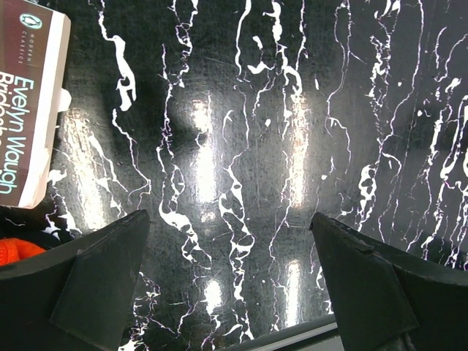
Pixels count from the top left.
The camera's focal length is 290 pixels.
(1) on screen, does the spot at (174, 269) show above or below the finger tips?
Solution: below
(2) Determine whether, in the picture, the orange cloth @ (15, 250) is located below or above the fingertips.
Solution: below
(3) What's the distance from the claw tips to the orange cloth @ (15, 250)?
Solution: roughly 16.0 cm
